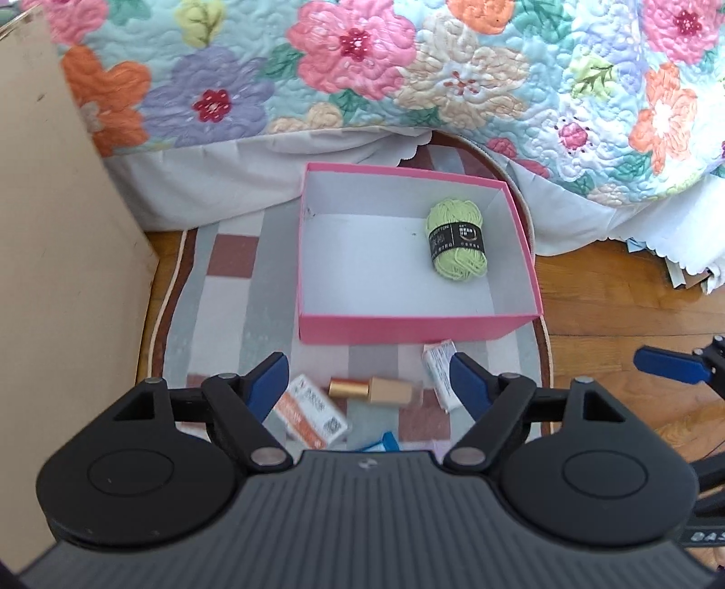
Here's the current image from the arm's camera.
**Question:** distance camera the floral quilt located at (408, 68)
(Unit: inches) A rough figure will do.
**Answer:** 13 inches

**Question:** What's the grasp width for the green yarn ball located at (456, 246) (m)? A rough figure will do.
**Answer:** 0.08 meters

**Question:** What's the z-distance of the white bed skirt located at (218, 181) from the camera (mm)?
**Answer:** 414 millimeters

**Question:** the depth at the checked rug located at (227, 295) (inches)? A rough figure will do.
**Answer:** 16 inches

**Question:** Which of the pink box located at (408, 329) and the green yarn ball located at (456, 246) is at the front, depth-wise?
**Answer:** the pink box

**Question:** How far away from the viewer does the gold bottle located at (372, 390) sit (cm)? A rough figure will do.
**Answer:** 36 centimeters

